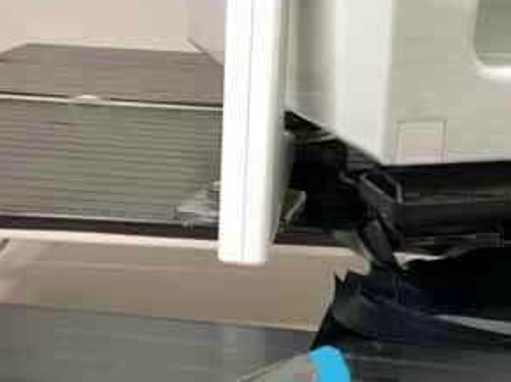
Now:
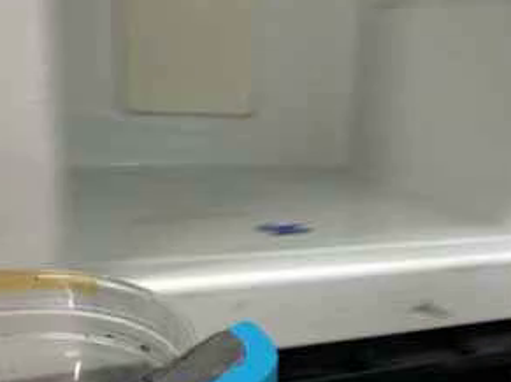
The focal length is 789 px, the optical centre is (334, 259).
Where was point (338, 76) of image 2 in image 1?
out of view
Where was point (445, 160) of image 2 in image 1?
out of view
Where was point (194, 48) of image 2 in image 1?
out of view
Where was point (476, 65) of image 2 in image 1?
out of view
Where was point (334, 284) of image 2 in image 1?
out of view
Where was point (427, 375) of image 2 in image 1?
out of view
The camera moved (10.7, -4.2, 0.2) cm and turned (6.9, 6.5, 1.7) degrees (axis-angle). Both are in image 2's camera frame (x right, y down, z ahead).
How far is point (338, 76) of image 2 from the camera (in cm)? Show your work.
Match in image 1: out of view, so can't triangulate
Estimated depth ≈ 55.7 cm
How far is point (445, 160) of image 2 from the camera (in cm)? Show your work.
Match in image 1: out of view, so can't triangulate
Estimated depth ≈ 48.0 cm
